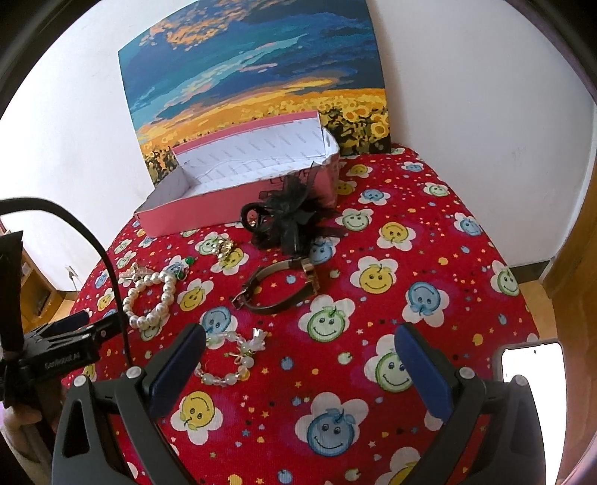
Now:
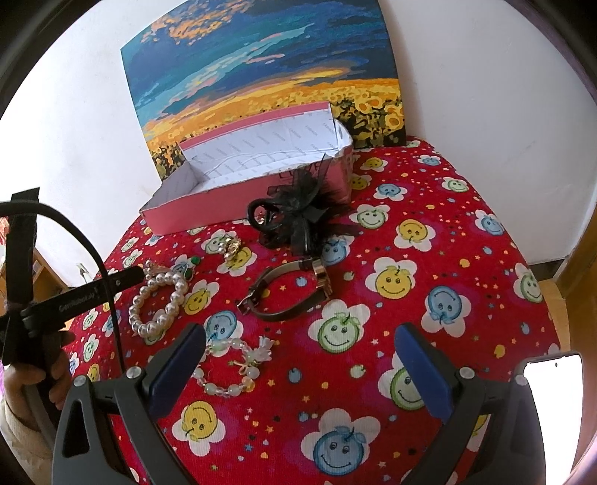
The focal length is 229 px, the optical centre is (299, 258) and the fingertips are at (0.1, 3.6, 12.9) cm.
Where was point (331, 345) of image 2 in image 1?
[319, 335]
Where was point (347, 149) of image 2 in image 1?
[334, 157]
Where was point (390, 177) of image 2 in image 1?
[374, 183]
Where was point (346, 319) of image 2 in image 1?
[332, 312]
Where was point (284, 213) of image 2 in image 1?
[275, 217]
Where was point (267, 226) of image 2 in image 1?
[259, 228]
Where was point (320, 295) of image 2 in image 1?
[308, 290]
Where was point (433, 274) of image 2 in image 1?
[413, 271]
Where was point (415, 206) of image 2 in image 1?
[397, 210]
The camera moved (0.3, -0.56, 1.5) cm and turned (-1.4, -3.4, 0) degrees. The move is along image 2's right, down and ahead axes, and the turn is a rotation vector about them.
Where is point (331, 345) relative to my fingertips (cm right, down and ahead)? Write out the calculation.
Same point in image 1: (319, 335)
Lens distortion: too large to triangulate
Depth by eye ≈ 13.4 cm
Right of the camera ≈ 2.0 cm
Down from the camera ≈ 5.4 cm
From the fingertips = (right, down, depth) - fingertips = (2.0, 5.4, 13.4) - (0.1, 3.6, 12.9) = (1.9, 1.8, 0.5) cm
Between the fingers? maybe
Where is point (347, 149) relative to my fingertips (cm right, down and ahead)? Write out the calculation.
Same point in image 1: (334, 157)
Lens distortion: too large to triangulate
Depth by eye ≈ 21.5 cm
Right of the camera ≈ 5.0 cm
Down from the camera ≈ -11.3 cm
From the fingertips = (right, down, depth) - fingertips = (5.0, -11.3, 21.5) - (0.1, 3.6, 12.9) = (4.9, -14.9, 8.6) cm
Between the fingers? no
